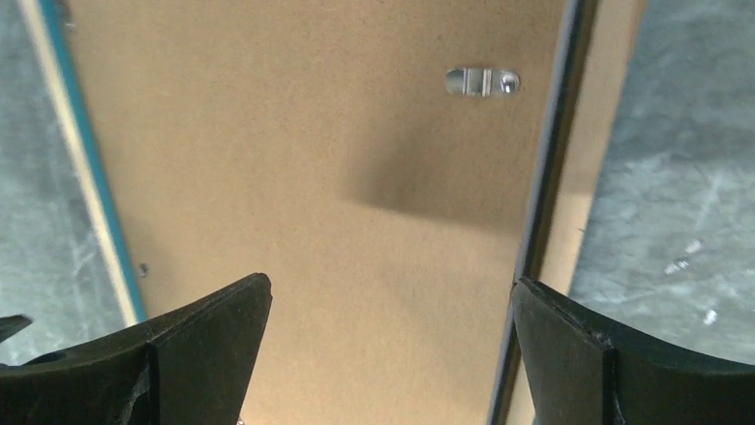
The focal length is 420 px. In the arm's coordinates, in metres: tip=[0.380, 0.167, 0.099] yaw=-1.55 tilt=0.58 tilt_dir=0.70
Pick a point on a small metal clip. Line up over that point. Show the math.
Small metal clip: at (469, 81)
Where the gripper would land: (431, 235)
Error right in the image ≈ 0.013 m
Error up in the image ≈ 0.065 m
Image right, in the arm's axes = (cos(yaw), sin(yaw)) = (cos(-1.55), sin(-1.55)) = (0.021, -1.000)
Image up, in the arm's axes = (-sin(yaw), cos(yaw)) = (1.000, 0.021)
Move = error right × image right + error up × image up = 0.013 × (0.021, -1.000) + 0.065 × (1.000, 0.021) = (0.065, -0.012) m
Goal = tip + move = (0.380, 0.167) + (0.065, -0.012) = (0.445, 0.155) m
Length of the move = √(0.065² + (-0.012)²) = 0.066 m
Lined up before moving (within 0.02 m)? 0.066 ≥ 0.02, so no
